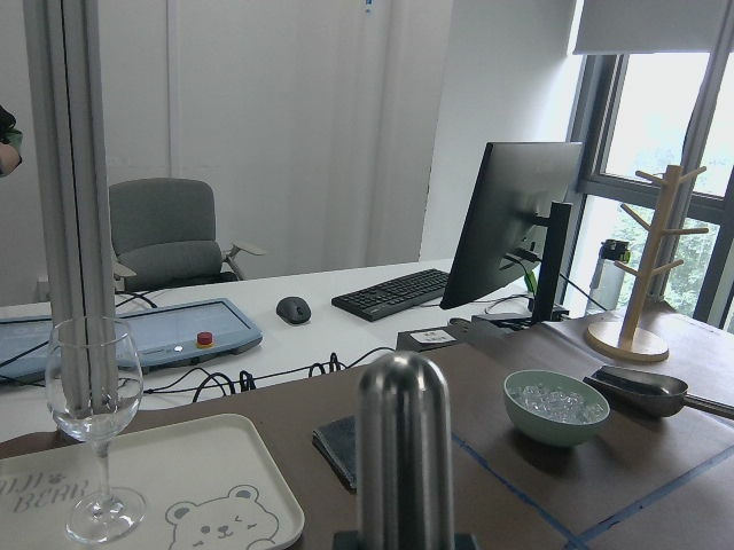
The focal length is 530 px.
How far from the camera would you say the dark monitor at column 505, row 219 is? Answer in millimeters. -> Approximately 1038 millimeters.
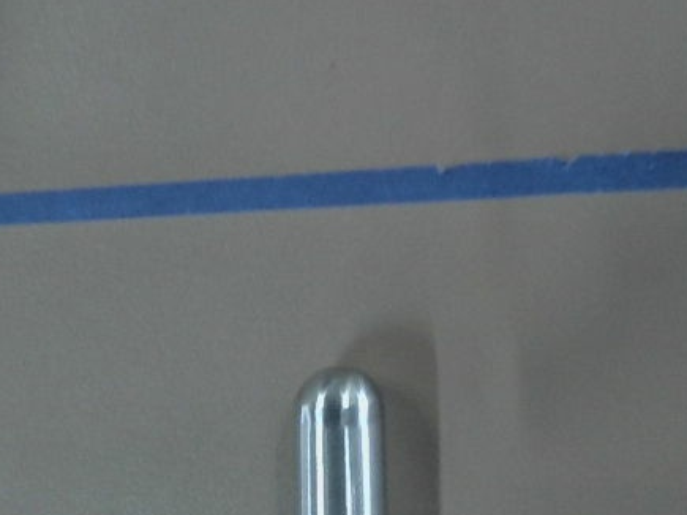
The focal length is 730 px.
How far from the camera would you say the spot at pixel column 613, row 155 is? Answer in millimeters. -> Approximately 195 millimeters.
